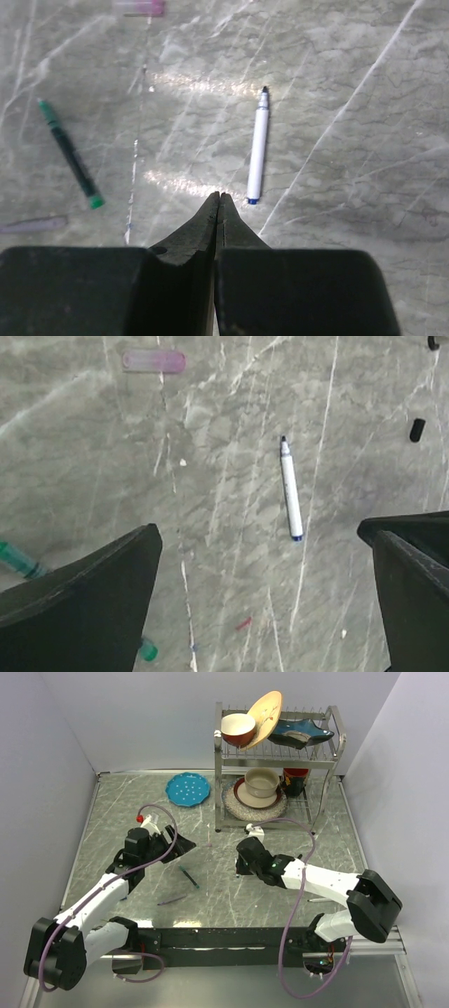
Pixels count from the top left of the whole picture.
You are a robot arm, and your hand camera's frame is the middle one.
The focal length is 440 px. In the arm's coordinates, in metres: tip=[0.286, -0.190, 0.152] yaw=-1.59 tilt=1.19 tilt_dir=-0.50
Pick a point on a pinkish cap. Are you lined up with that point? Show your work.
Pinkish cap: pixel (153, 362)
Spot straight below the gripper: (83, 530)
Gap right in the picture ≈ 0.028 m
Gap up in the picture ≈ 0.100 m
Picture right, in the arm's axes = (cos(yaw), sin(yaw)) = (cos(-1.59), sin(-1.59)) = (-0.019, -1.000)
Picture up, in the arm's axes = (-sin(yaw), cos(yaw)) = (1.000, -0.019)
Move = gap right · picture right + gap up · picture up = 0.028 · (-0.019, -1.000) + 0.100 · (1.000, -0.019) = (0.099, -0.030) m
New position = tip + move = (0.286, -0.190) + (0.099, -0.030) = (0.385, -0.220) m
Distance to move = √(0.099² + (-0.030)²) = 0.103 m
Lined up (within 0.02 m)? 0.103 ≥ 0.02, so no
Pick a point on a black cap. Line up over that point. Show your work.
Black cap: pixel (418, 429)
Spot straight below the gripper: (83, 530)
Gap right in the picture ≈ 0.394 m
Gap up in the picture ≈ 0.124 m
Picture right, in the arm's axes = (cos(yaw), sin(yaw)) = (cos(-1.59), sin(-1.59)) = (-0.019, -1.000)
Picture up, in the arm's axes = (-sin(yaw), cos(yaw)) = (1.000, -0.019)
Move = gap right · picture right + gap up · picture up = 0.394 · (-0.019, -1.000) + 0.124 · (1.000, -0.019) = (0.117, -0.396) m
New position = tip + move = (0.286, -0.190) + (0.117, -0.396) = (0.403, -0.586) m
Distance to move = √(0.117² + (-0.396)²) = 0.413 m
Lined up to begin with (within 0.02 m)? 0.413 ≥ 0.02, so no
